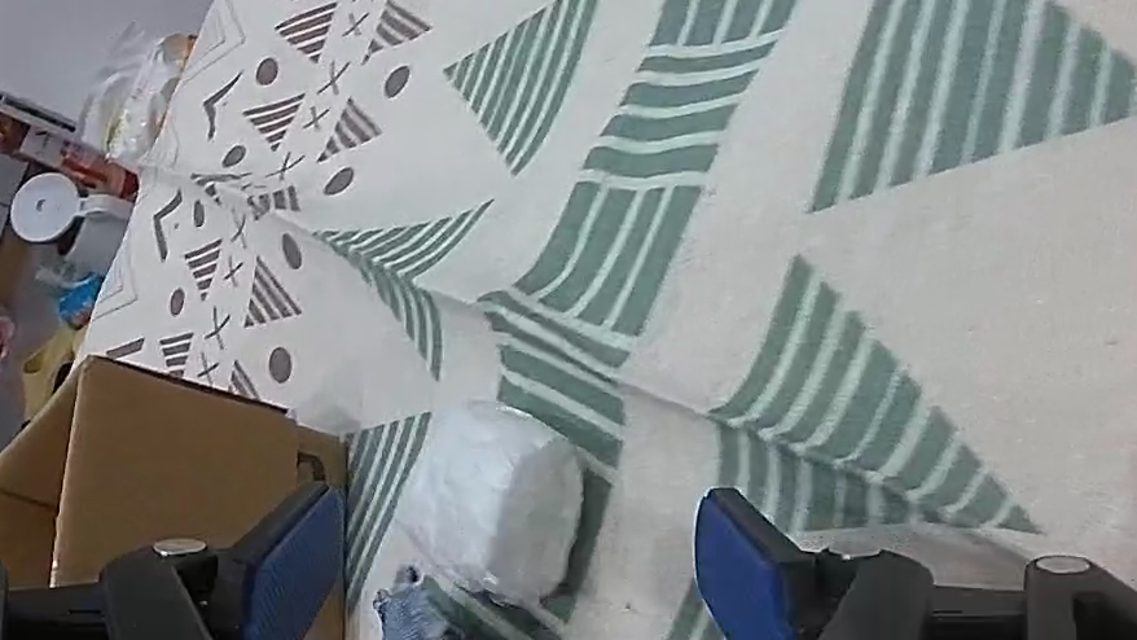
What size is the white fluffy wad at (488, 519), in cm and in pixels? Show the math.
True size ≈ 4.5 cm
Edges: (465, 590), (523, 414)
Size in the image = √((523 - 465)² + (590 - 414)²) = 185 px
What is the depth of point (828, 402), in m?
0.184
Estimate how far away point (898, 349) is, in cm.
17.6
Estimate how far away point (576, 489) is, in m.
0.218
